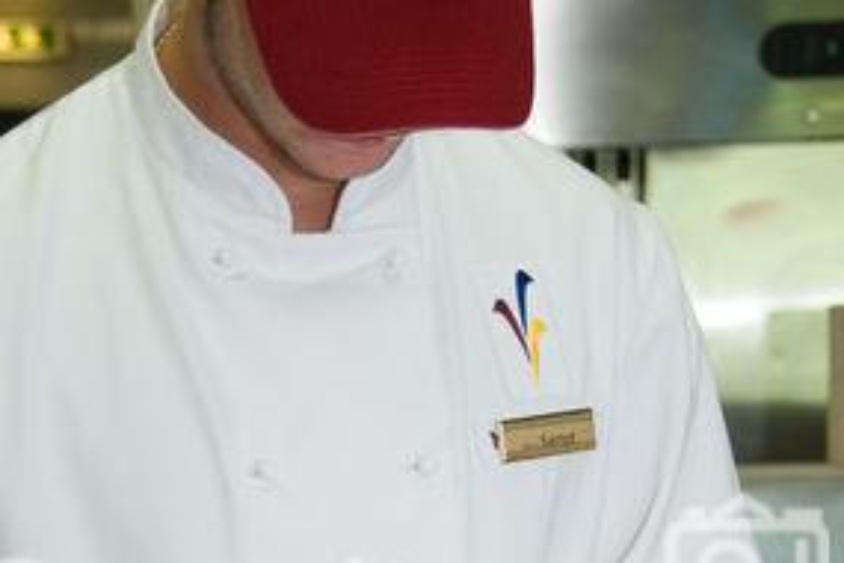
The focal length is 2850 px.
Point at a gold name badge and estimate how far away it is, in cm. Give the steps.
Location: (546, 434)
Opposite edges: (493, 440), (593, 428)
Size in the image = sqrt((593 - 493)^2 + (440 - 428)^2) = 101 px
Actual size ≈ 6.9 cm
Depth = focal length * actual size / size in the image = 2850 * 6.9 / 101 = 194.7 cm
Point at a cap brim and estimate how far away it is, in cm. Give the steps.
Location: (392, 45)
Opposite edges: (253, 25), (531, 63)
Size in the image = sqrt((531 - 253)^2 + (63 - 25)^2) = 281 px
Actual size ≈ 16.8 cm
Depth = focal length * actual size / size in the image = 2850 * 16.8 / 281 = 170.4 cm
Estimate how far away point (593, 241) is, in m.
2.006
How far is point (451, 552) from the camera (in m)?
1.889
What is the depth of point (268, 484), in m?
1.837
